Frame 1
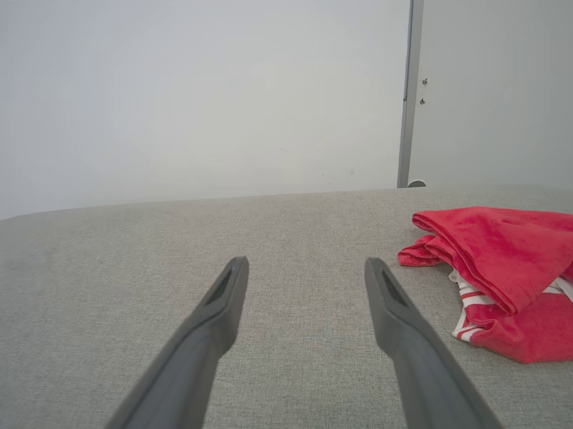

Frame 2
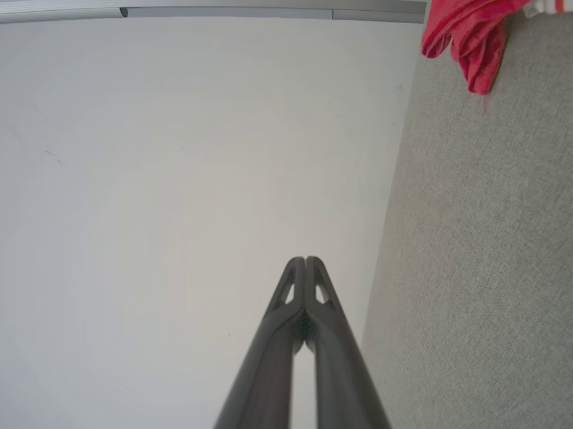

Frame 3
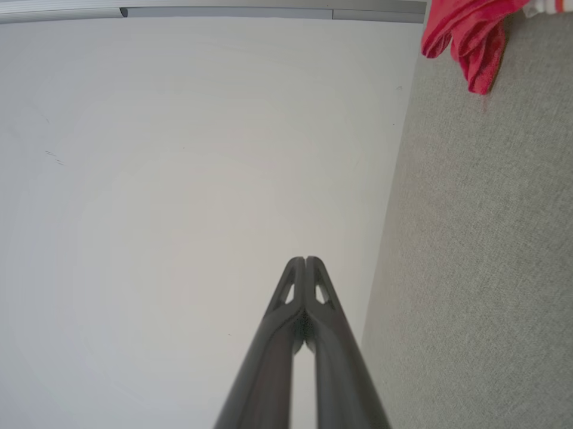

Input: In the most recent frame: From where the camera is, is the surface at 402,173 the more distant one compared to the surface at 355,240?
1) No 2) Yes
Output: 1
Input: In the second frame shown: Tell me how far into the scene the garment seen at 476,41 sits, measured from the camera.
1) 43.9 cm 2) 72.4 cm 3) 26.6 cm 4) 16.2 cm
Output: 4
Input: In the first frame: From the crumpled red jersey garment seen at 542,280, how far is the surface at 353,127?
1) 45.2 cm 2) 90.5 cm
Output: 1
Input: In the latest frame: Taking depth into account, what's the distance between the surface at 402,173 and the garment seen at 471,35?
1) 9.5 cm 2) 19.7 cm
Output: 2
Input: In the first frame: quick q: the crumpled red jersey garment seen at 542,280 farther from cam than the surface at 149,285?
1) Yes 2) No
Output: 2
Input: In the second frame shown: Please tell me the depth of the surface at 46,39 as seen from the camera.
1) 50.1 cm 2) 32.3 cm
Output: 1
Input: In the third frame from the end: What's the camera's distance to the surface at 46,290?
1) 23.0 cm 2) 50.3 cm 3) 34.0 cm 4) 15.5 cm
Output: 3
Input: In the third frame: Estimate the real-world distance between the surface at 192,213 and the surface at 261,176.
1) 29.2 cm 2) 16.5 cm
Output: 2
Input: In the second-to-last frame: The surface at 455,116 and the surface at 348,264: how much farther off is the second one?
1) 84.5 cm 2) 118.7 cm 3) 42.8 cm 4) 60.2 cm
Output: 3
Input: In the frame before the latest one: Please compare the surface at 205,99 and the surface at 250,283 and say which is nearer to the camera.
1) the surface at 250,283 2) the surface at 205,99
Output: 2
